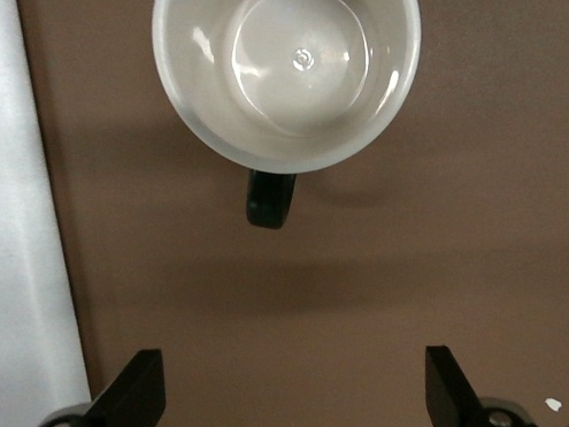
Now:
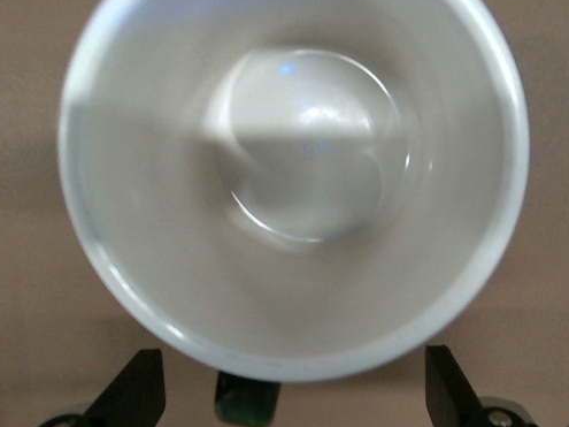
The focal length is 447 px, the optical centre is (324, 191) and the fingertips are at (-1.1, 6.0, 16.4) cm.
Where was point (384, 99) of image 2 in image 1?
[353, 21]
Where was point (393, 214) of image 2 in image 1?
[361, 104]
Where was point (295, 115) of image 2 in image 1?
[288, 35]
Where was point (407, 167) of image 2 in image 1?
[370, 70]
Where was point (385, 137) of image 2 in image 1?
[354, 49]
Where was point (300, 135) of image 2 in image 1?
[292, 49]
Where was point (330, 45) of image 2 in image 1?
out of view
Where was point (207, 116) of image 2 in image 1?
[226, 38]
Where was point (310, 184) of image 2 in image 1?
[301, 85]
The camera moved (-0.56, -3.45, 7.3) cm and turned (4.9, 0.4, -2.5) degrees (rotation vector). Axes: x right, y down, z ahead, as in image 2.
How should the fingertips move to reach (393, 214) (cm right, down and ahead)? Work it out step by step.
Same point in image 1: (361, 104)
Lens distortion: small
Corrected for the turn = (361, 104) rotated by (-4.9, -0.4, 2.5) degrees = (360, 145)
Shift in y = 145 − 214 = -69 px
Pixels from centre = 145 − 191 = -46 px
Depth = (focal length × move down − pixels from centre × move ahead) ÷ shift = (447 × (-3.45) − (-46) × 7.3) ÷ (-69) = (-1542.15 − (-335.8)) ÷ (-69) = -1206.35 ÷ (-69) = 17.5 cm
Right of the camera = (x − centre x) × depth ÷ focal length = (393 − 324) × 17.5 ÷ 447 = 2.7 cm
Down from the camera = (y − centre y) × depth ÷ focal length = (214 − 191) × 17.5 ÷ 447 = 0.9 cm
From the fingertips = (right, down, depth) − fingertips = (2.7, 0.9, 17.5) − (-1.1, 6.0, 16.4) = (3.8, -5.1, 1.1) cm
Would the fingertips close on that exact spot? no
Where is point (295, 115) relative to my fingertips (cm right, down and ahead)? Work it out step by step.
Same point in image 1: (288, 35)
Lens distortion: small
Corrected for the turn = (288, 35) rotated by (-4.9, -0.4, 2.5) degrees = (292, 75)
Shift in y = 75 − 115 = -40 px
Pixels from centre = 75 − 191 = -116 px
Depth = (focal length × move down − pixels from centre × move ahead) ÷ shift = (447 × (-3.45) − (-116) × 7.3) ÷ (-40) = (-1542.15 − (-846.8)) ÷ (-40) = -695.35 ÷ (-40) = 17.4 cm
Right of the camera = (x − centre x) × depth ÷ focal length = (295 − 324) × 17.4 ÷ 447 = -1.1 cm
Down from the camera = (y − centre y) × depth ÷ focal length = (115 − 191) × 17.4 ÷ 447 = -3.0 cm
From the fingertips = (right, down, depth) − fingertips = (-1.1, -3.0, 17.4) − (-1.1, 6.0, 16.4) = (0.0, -9.0, 1.0) cm
Would the fingertips close on that exact spot? no
